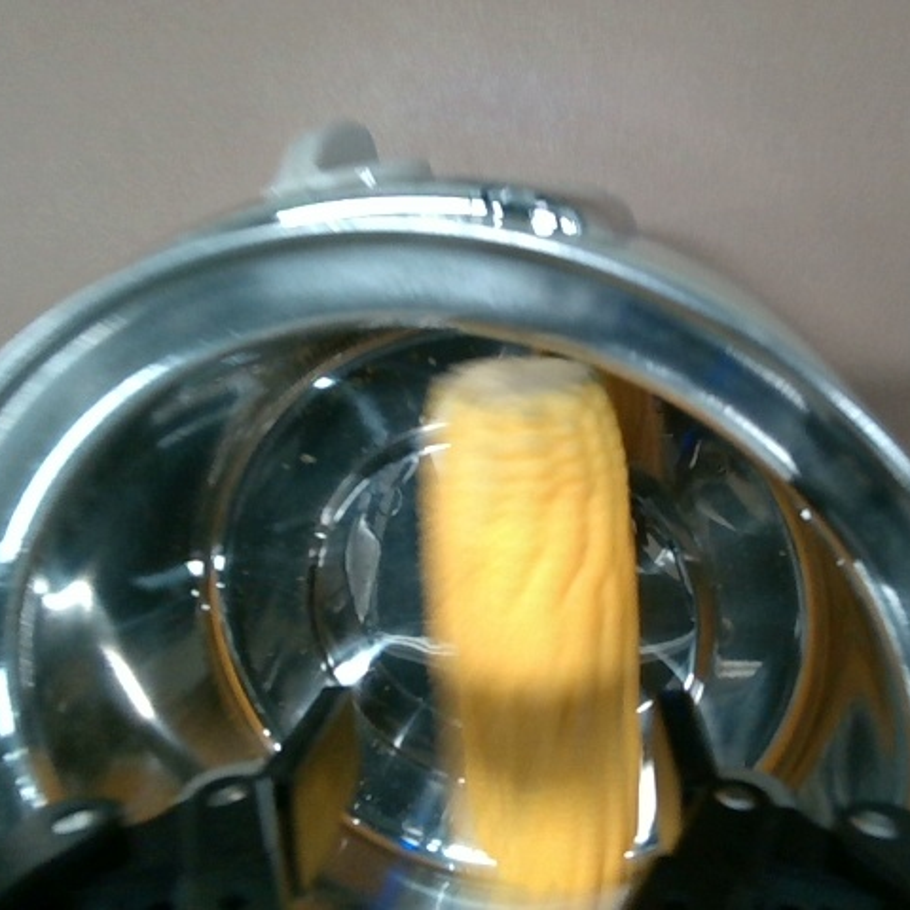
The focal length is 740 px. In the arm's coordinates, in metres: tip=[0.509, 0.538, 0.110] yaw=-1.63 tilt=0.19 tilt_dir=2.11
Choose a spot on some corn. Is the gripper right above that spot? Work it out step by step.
Corn: at (529, 615)
Going straight down, the gripper lands at: (510, 719)
Error right in the image ≈ 0.005 m
Error up in the image ≈ 0.026 m
Image right, in the arm's axes = (cos(yaw), sin(yaw)) = (cos(-1.63), sin(-1.63)) = (-0.059, -0.998)
Image up, in the arm's axes = (-sin(yaw), cos(yaw)) = (0.998, -0.059)
Move = error right × image right + error up × image up = 0.005 × (-0.059, -0.998) + 0.026 × (0.998, -0.059) = (0.026, -0.007) m
New position = tip + move = (0.509, 0.538) + (0.026, -0.007) = (0.535, 0.531) m
Length of the move = √(0.026² + (-0.007)²) = 0.027 m
Lined up (within 0.02 m)? 0.027 ≥ 0.02, so no
